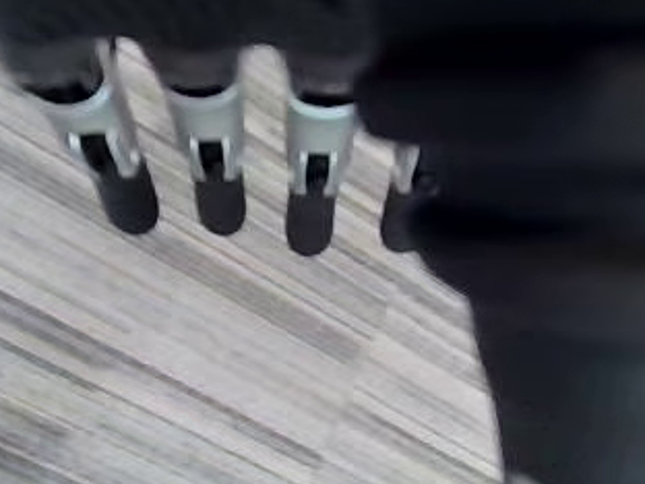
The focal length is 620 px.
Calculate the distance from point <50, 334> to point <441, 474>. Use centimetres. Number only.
40.0
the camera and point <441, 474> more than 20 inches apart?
Yes
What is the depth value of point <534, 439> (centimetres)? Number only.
6.5
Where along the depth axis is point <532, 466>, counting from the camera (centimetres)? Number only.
6.6
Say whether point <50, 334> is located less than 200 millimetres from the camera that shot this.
No
